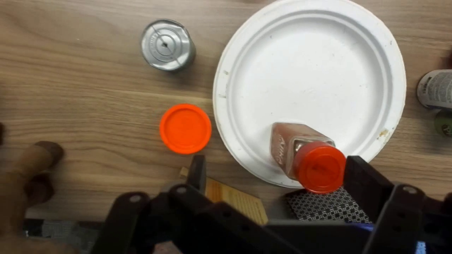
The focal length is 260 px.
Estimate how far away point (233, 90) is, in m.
0.298
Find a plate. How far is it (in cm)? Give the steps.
Location: (311, 69)
Endpoints: (216, 122), (400, 51)
Span in pixels = sqrt((400 - 216)**2 + (122 - 51)**2) = 197 px
Actual span ~ 21.7 cm
Distance = focal length * actual span / span in pixels = 260 * 21.7 / 197 = 28.6 cm
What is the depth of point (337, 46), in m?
0.299
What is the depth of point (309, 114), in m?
0.317
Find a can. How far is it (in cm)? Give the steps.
Location: (168, 50)
Endpoints: (143, 57), (188, 34)
Span in pixels = sqrt((188 - 143)**2 + (57 - 34)**2) = 51 px
Actual span ~ 4.5 cm
Distance = focal length * actual span / span in pixels = 260 * 4.5 / 51 = 22.9 cm
